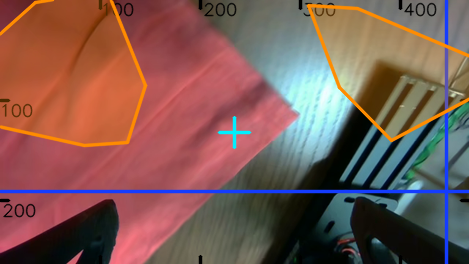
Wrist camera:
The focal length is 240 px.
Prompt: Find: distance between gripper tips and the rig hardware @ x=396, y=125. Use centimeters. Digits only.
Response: 16.6

